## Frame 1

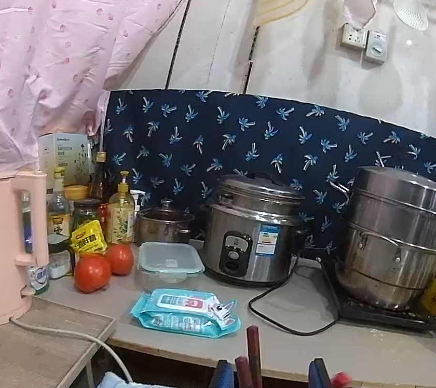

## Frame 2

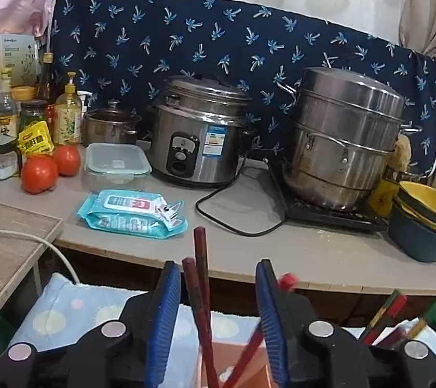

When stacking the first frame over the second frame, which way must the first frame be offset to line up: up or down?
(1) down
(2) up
2

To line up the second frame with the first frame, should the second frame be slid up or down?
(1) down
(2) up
1

